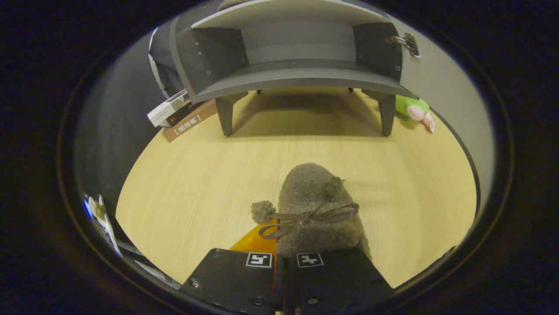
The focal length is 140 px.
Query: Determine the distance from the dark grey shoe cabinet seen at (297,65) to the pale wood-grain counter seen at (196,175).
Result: 31.5 cm
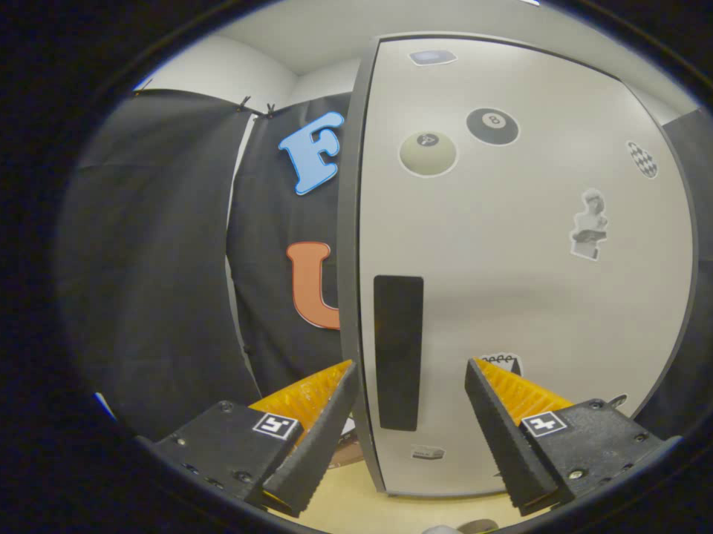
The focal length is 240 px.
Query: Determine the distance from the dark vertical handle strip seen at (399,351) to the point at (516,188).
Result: 17.1 cm
